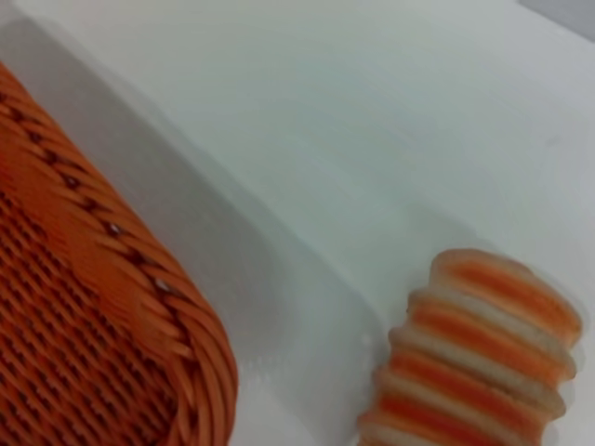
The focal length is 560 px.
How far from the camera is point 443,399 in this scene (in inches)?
8.03

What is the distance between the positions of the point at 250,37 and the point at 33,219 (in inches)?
5.96

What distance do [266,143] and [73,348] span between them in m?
0.13

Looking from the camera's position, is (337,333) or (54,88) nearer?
(337,333)

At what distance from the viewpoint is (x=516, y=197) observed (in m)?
0.26

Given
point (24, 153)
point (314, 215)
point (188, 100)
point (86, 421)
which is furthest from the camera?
point (188, 100)

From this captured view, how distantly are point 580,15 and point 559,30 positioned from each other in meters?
0.01

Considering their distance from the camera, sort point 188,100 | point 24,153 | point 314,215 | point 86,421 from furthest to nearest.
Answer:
1. point 188,100
2. point 314,215
3. point 86,421
4. point 24,153

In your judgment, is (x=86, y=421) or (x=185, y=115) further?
(x=185, y=115)

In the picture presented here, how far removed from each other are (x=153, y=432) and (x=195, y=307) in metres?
0.10

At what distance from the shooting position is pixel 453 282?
222 millimetres

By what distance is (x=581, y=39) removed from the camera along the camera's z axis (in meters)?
0.30

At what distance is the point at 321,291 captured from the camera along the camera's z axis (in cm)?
24.9

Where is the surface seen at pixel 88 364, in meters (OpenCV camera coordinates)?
(-0.088, 0.058, 0.233)

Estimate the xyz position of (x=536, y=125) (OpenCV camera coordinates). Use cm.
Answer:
(11.5, -4.9, 28.1)

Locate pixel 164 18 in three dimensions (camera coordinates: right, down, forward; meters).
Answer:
(-0.081, -0.120, 0.329)

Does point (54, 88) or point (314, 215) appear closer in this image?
point (314, 215)

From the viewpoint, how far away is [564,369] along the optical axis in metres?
0.21

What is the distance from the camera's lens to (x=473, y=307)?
0.21 meters

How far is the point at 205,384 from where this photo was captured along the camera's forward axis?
148 millimetres

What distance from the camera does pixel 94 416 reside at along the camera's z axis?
225mm

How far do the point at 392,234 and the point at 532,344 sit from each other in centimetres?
7.7

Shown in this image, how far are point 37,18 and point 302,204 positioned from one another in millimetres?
204
